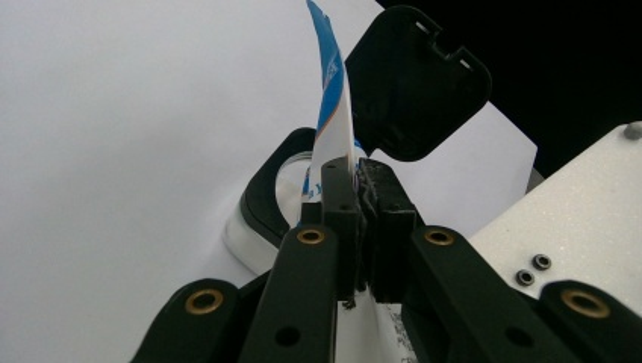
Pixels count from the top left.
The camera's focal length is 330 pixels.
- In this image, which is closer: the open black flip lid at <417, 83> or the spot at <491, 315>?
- The spot at <491, 315>
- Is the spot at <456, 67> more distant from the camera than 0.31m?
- Nope
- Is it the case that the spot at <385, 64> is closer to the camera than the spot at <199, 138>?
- Yep
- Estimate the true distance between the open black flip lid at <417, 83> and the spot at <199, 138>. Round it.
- 0.17m
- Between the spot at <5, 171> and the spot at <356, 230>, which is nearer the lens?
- The spot at <356, 230>
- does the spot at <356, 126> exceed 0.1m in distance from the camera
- Yep
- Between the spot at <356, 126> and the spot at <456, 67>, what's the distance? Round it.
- 0.06m
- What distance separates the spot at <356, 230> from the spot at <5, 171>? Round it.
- 0.23m
